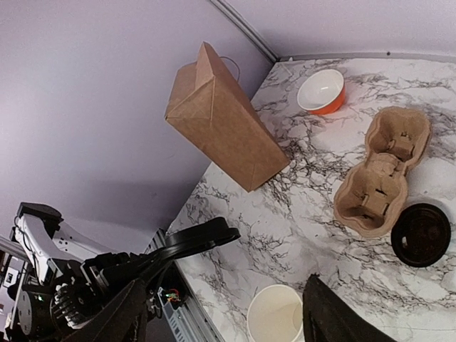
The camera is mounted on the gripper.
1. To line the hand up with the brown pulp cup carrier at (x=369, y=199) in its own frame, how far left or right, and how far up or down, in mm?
232 mm to the right and 104 mm down
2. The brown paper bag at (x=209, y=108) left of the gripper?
yes
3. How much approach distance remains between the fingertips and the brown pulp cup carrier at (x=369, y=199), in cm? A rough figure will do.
22 cm
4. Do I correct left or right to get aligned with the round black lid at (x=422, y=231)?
right
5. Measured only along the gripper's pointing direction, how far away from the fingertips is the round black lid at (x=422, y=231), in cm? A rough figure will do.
13 cm
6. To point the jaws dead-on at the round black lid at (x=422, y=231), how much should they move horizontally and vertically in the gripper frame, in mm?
282 mm to the right and 105 mm down
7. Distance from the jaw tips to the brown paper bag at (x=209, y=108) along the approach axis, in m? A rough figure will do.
0.36 m
